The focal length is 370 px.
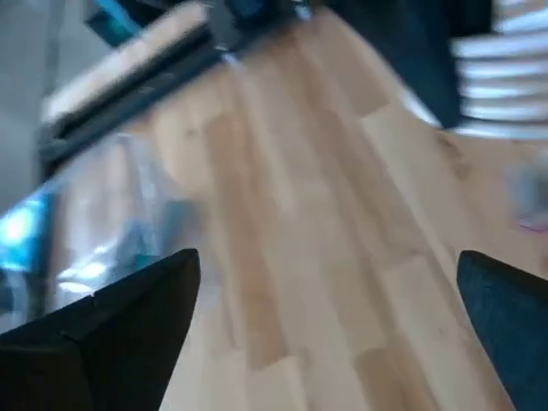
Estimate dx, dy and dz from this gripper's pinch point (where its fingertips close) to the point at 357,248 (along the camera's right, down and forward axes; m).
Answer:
(0.051, 0.015, 0.193)

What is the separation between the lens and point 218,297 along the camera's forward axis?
0.347m

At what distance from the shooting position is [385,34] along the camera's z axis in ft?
0.434

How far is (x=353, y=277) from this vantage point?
0.293m

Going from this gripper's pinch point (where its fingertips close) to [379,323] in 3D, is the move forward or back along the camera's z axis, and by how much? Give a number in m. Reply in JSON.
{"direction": "forward", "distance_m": 0.160}

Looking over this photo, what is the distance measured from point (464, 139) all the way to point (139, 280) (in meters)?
0.293

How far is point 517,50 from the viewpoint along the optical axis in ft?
0.346

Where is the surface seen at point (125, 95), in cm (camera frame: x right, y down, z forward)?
(-22.0, -16.4, 56.8)

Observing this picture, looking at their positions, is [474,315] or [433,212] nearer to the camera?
[474,315]

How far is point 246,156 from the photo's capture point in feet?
1.346

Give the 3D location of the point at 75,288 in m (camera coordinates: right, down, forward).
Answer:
(-0.228, 0.096, 0.443)

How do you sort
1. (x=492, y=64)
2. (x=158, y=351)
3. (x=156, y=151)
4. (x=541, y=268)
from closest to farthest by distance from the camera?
(x=158, y=351) → (x=492, y=64) → (x=541, y=268) → (x=156, y=151)

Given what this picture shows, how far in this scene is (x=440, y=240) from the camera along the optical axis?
27.2cm

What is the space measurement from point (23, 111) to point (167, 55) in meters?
2.910

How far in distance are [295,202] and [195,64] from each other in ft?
0.921

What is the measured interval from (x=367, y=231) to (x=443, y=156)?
3.52 inches

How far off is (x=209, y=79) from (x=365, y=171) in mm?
281

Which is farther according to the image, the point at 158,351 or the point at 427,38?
the point at 427,38

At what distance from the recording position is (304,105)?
40.3cm

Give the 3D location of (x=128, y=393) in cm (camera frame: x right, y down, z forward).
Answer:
(-2.7, 3.6, 7.2)

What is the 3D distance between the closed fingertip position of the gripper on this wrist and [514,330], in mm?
47

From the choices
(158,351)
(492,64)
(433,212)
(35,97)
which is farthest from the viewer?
(35,97)

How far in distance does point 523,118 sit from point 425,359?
7.50 inches

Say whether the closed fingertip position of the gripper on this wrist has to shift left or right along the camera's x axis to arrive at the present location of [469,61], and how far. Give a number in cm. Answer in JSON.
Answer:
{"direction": "right", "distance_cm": 4.5}

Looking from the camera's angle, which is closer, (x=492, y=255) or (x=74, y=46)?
(x=492, y=255)

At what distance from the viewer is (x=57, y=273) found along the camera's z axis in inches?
18.64

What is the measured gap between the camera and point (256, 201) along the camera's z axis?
1.233 ft
